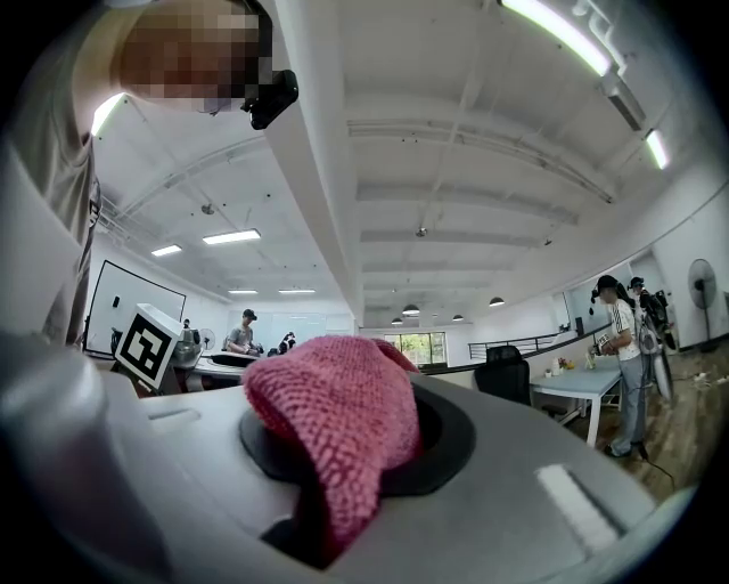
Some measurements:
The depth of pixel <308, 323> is 611 centimetres.
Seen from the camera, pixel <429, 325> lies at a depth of 728 centimetres.
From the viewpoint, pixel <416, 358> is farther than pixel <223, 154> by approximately 549 centimetres.
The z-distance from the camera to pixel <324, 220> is 128 centimetres.
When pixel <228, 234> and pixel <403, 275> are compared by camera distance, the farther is pixel <403, 275>.
